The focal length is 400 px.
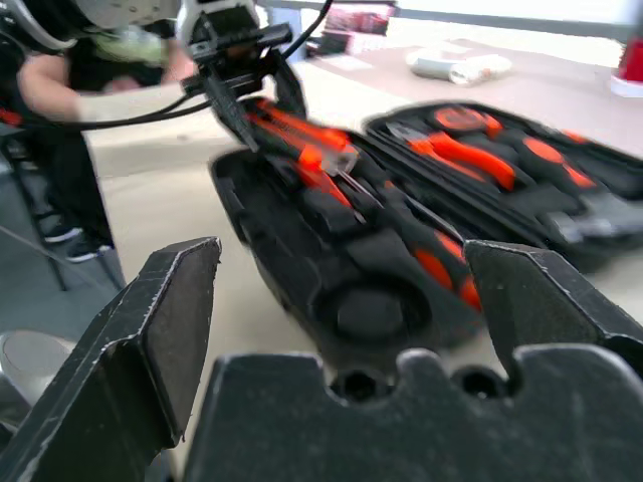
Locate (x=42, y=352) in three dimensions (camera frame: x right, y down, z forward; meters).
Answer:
(-0.250, 0.103, 0.354)

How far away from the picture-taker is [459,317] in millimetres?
183

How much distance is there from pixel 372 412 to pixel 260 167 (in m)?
0.294

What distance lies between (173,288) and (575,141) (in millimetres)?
363

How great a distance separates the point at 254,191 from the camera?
0.308 m

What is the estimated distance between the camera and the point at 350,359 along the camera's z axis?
0.173 metres

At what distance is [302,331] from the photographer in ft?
0.710

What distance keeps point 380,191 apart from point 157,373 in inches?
9.41

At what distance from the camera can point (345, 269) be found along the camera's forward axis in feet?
0.735

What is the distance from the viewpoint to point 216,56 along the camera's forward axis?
0.864 feet

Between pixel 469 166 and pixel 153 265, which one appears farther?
pixel 469 166

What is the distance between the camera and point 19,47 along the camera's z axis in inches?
13.20

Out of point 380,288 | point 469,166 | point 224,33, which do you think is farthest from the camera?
point 469,166

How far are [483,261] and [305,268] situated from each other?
13.1 cm

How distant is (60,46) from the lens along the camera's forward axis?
322 millimetres

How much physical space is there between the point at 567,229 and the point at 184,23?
10.87 inches

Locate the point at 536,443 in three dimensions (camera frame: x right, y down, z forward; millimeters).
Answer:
(24, 22, 42)

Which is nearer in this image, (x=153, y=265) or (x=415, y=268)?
(x=153, y=265)

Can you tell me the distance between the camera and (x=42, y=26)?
306 millimetres

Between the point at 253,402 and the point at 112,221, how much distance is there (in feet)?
1.070

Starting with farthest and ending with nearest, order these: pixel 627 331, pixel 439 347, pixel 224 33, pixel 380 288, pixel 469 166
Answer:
pixel 469 166, pixel 224 33, pixel 380 288, pixel 439 347, pixel 627 331

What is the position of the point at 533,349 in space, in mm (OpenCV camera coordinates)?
(30, 15, 54)

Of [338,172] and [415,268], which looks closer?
[415,268]
